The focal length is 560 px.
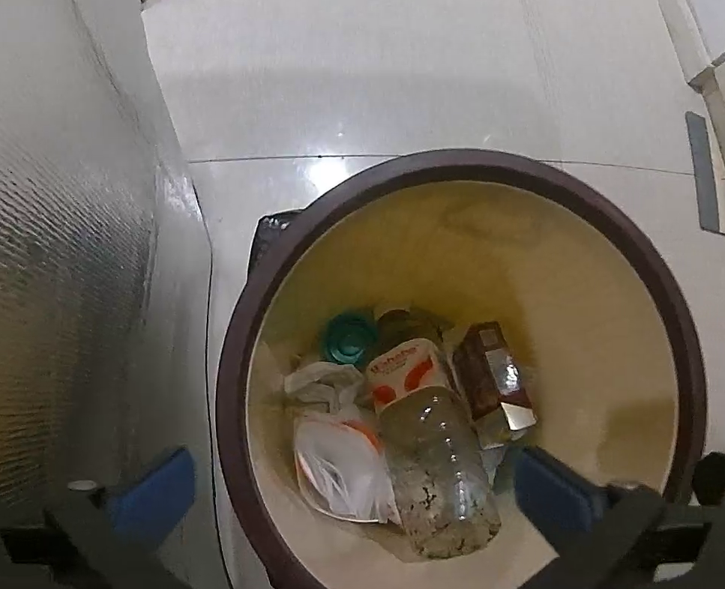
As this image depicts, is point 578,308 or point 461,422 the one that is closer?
point 578,308

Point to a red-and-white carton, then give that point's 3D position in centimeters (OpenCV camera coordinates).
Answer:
(493, 378), at (10.0, 6.3, 41.3)

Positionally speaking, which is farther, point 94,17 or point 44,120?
point 94,17

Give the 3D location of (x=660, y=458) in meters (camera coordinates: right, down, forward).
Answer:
(0.168, 0.090, 0.273)

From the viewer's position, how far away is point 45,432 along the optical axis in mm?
209

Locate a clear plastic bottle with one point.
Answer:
(442, 470)

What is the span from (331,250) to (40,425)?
0.16 metres

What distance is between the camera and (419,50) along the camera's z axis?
0.89 metres

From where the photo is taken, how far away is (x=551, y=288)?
355 mm

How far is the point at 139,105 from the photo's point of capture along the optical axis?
0.37 m

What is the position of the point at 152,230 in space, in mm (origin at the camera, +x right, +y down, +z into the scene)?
(-162, -51, 410)

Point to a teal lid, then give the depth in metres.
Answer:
[347, 337], 0.454 metres

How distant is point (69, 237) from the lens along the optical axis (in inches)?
9.57

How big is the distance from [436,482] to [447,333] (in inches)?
6.01

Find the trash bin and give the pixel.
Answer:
(681, 378)

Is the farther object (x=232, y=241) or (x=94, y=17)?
(x=232, y=241)

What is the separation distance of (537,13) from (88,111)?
3.119 ft

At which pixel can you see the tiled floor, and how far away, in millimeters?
(393,63), 874 millimeters

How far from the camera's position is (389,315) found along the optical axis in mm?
472

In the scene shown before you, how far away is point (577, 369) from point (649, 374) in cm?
7.3

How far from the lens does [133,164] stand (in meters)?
0.36

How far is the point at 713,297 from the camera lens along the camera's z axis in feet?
2.90

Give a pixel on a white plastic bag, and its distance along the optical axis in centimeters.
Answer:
(337, 464), 40.2 centimeters
